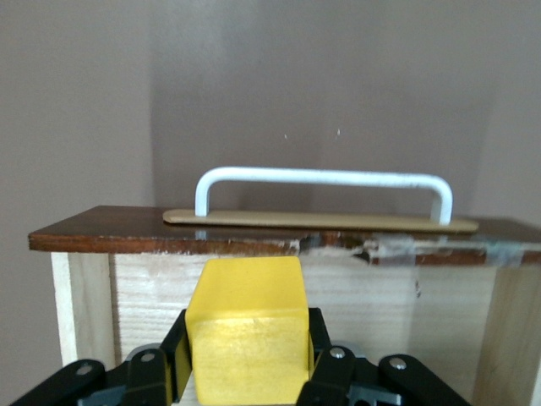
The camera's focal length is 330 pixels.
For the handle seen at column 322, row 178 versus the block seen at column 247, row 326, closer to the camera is the block.
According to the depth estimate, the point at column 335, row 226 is 200 mm from the camera.
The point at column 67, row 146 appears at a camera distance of 324 mm.
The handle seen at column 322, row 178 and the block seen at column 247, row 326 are 106 mm apart.
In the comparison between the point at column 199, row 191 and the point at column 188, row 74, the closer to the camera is the point at column 199, row 191.
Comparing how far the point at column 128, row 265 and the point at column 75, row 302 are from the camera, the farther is the point at column 128, row 265.
